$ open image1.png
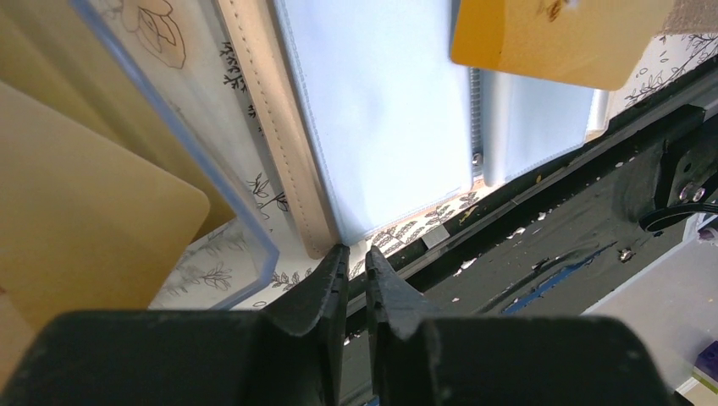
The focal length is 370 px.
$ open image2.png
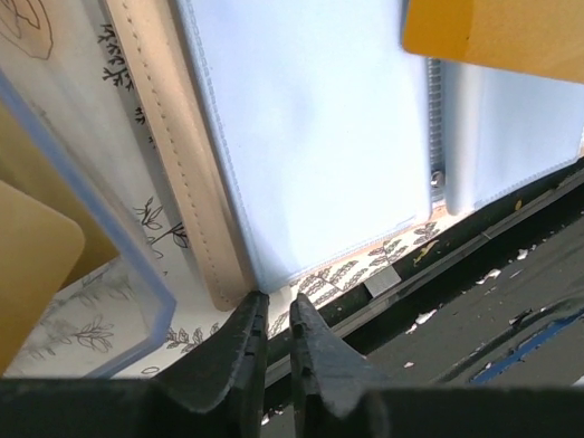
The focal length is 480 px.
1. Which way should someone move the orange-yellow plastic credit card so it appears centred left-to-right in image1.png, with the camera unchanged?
left
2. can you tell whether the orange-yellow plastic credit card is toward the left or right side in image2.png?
right
